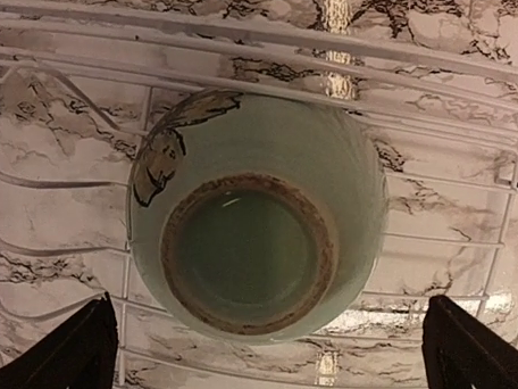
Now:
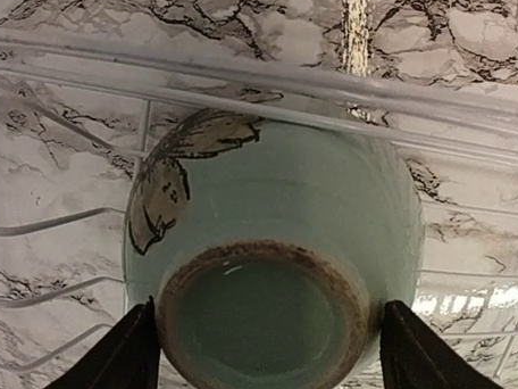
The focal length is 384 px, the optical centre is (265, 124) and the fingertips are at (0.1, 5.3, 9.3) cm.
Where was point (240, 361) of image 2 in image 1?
[227, 287]
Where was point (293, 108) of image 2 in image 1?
[269, 84]
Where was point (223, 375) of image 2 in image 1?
[211, 301]
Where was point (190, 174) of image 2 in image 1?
[185, 137]
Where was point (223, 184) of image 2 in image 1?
[212, 142]
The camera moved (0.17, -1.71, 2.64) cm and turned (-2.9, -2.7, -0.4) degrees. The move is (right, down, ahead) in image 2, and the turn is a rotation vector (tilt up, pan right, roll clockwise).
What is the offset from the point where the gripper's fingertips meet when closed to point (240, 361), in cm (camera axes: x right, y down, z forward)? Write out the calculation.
Same point in image 1: (227, 287)
Lens distortion: too large to triangulate
Estimated depth ≈ 8.6 cm
Right of the camera ≈ -0.6 cm
Down from the camera ≈ 6.0 cm
Offset = (right, down, depth) - fingertips = (-0.6, 6.0, 8.6) - (0.1, 5.3, 9.3) = (-0.7, 0.7, -0.7) cm
If I closed now, would that point be between the fingertips? yes
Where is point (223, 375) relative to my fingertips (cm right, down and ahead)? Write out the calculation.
Same point in image 1: (211, 301)
Lens distortion: too large to triangulate
Estimated depth ≈ 8.5 cm
Right of the camera ≈ -1.1 cm
Down from the camera ≈ 6.6 cm
Offset = (right, down, depth) - fingertips = (-1.1, 6.6, 8.5) - (0.1, 5.3, 9.3) = (-1.2, 1.3, -0.8) cm
If I closed now, would that point be between the fingertips? yes
